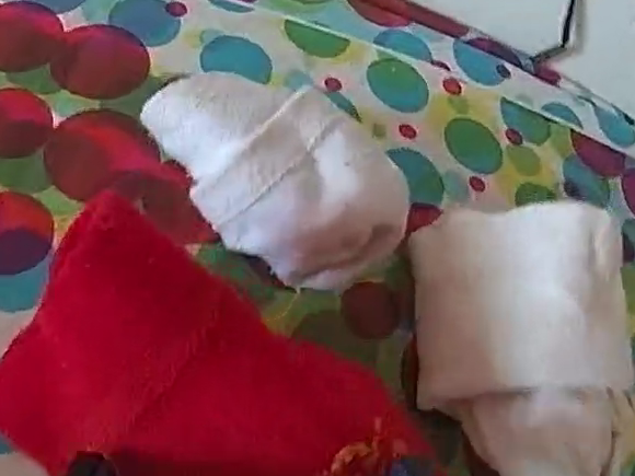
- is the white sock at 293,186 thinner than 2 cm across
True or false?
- false
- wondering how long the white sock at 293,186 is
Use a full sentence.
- The maximum extent of the white sock at 293,186 is roughly 6.7 cm.
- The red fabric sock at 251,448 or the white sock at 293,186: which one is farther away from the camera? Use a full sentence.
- Between the red fabric sock at 251,448 and the white sock at 293,186, the object deeper in the scene is the white sock.
